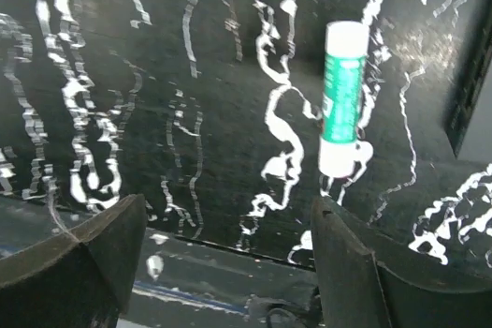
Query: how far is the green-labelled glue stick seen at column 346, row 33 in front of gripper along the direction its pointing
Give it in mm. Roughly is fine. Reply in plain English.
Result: The forward distance from the fingertips along the gripper's pointing direction to the green-labelled glue stick seen at column 346, row 33 is 87 mm.
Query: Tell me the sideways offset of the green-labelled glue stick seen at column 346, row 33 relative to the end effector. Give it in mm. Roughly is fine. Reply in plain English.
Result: Taken left-right from the claw, the green-labelled glue stick seen at column 346, row 33 is located 57 mm right.
